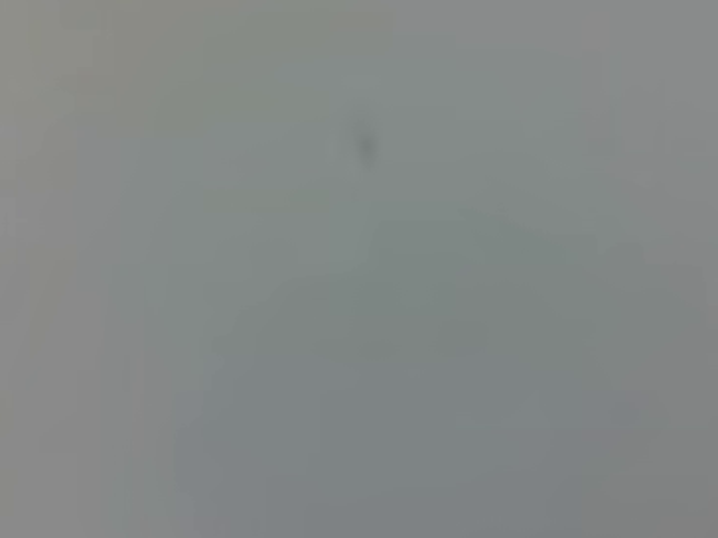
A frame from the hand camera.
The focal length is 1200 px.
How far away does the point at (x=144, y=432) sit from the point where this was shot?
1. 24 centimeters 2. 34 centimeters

2.

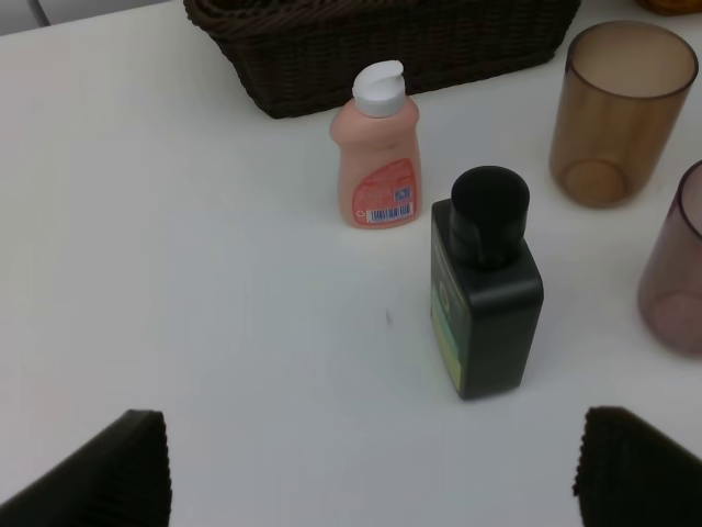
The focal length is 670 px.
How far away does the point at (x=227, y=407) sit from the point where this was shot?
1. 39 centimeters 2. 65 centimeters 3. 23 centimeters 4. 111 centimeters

1.

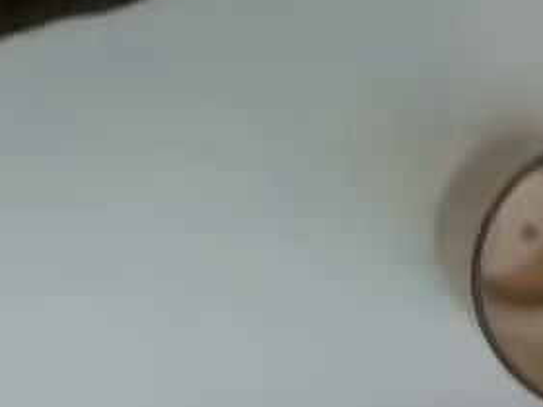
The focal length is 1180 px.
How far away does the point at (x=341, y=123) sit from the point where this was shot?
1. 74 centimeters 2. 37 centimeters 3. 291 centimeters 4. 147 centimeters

2.

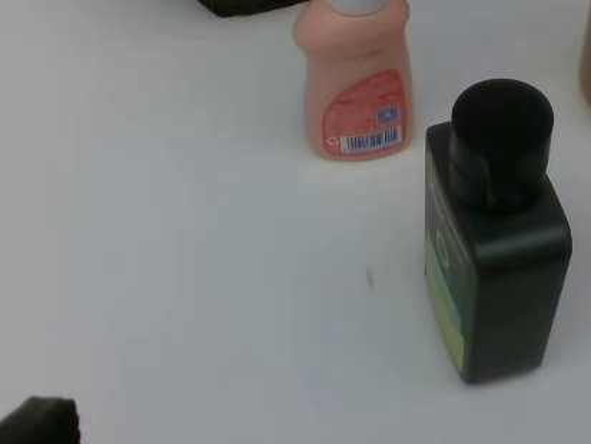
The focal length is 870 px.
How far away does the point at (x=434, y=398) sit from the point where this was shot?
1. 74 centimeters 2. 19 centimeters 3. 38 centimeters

3.

